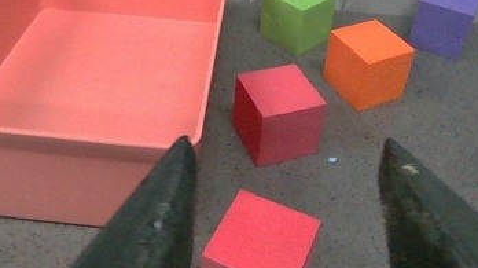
In the camera on the hand, the red cube at (256, 260) is how much up or down from the gripper center line, in cm?
Answer: down by 21 cm
Work out how far left or right the orange cube at (370, 61) is from the claw. [cm]
Answer: right by 13 cm
find the forward offset of the red cube at (256, 260) from the fingertips along the approach axis
[cm]
Answer: 15 cm
Would the hand remain short of the orange cube at (370, 61) following a 22 cm forward move along its axis? (yes/no)
Answer: yes
